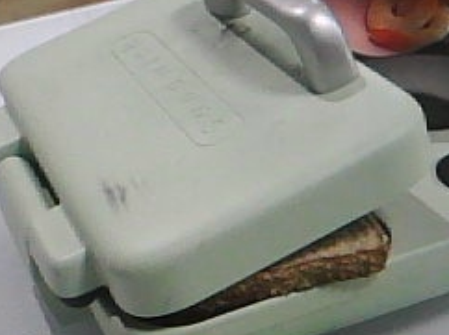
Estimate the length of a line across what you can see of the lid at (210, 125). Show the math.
Physical size ≈ 18.8 cm
Edge pixels: (14, 229), (347, 54)
Apparent size = √((347 − 14)² + (229 − 54)²) = 376 px
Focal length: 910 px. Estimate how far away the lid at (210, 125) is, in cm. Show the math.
Distance = focal length × physical size ÷ apparent size = 910 × 18.8 ÷ 376 = 45.5 cm
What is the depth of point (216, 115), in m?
0.449
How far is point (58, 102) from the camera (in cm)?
51.3
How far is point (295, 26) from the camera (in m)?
0.428
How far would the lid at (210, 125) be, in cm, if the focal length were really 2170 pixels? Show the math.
Distance = focal length × physical size ÷ apparent size = 2170 × 18.8 ÷ 376 = 108.5 cm
